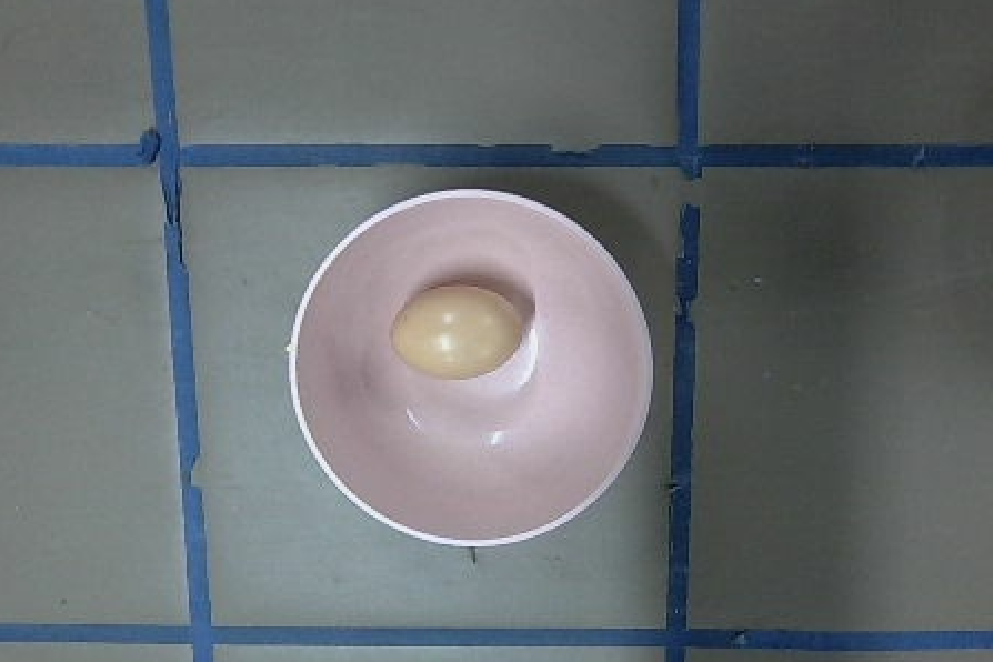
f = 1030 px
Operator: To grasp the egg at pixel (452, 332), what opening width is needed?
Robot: Close to 5.8 cm.
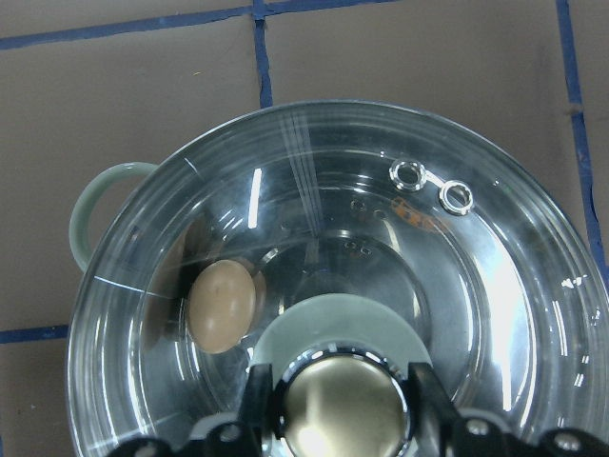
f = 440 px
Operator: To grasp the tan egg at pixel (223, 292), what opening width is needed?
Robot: Close to 3.8 cm.
